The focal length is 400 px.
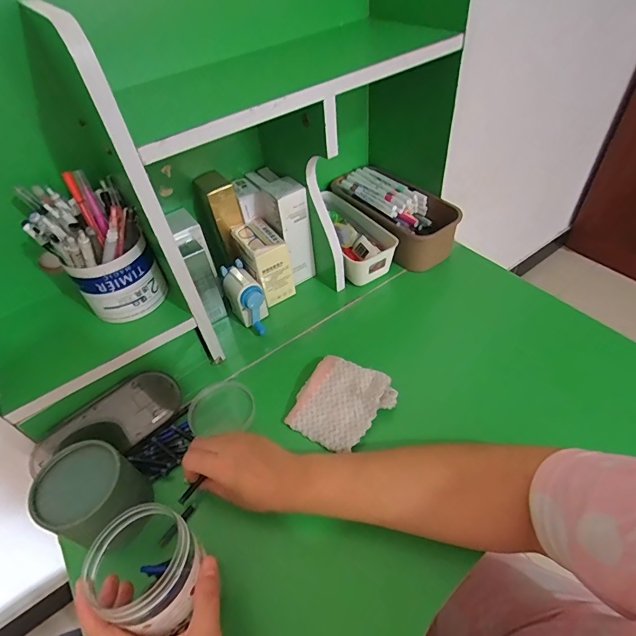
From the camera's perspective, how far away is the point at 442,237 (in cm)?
62.1

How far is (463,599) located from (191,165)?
69.1 cm

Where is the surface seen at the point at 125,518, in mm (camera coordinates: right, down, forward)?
(-170, 176, 353)

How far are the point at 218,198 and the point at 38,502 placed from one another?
0.409 m

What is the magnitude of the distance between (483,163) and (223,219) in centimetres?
120.6

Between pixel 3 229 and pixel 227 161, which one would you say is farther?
pixel 227 161

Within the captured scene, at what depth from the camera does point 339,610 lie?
0.422 m

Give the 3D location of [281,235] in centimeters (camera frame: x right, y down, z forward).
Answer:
(-5.4, -12.3, 59.8)

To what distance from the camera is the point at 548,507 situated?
1.074 feet

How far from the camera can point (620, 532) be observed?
0.280m

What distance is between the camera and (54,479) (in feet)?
1.274

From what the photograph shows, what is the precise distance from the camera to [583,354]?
0.594 meters

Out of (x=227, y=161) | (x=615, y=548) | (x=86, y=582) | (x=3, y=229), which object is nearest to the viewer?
(x=615, y=548)

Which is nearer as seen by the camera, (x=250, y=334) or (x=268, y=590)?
(x=268, y=590)

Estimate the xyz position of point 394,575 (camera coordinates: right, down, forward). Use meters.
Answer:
(0.084, 0.281, 0.438)

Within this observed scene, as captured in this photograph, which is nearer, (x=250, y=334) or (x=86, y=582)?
(x=86, y=582)

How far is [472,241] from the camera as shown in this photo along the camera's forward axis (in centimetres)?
189.4

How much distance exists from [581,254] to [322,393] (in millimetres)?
1483

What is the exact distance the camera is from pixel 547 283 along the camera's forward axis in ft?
5.411

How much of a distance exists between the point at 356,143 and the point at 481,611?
0.739 m

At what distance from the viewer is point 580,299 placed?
1.637m

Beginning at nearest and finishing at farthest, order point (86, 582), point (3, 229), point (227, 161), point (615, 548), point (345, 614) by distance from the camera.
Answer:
point (615, 548)
point (86, 582)
point (345, 614)
point (3, 229)
point (227, 161)

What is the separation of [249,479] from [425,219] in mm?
510
